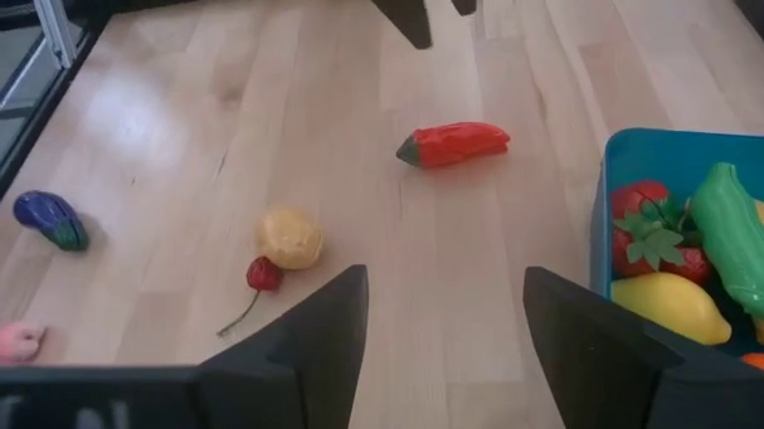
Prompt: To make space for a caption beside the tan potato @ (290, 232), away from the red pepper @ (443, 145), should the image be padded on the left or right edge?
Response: left

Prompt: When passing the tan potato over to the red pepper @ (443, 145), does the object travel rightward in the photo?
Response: yes

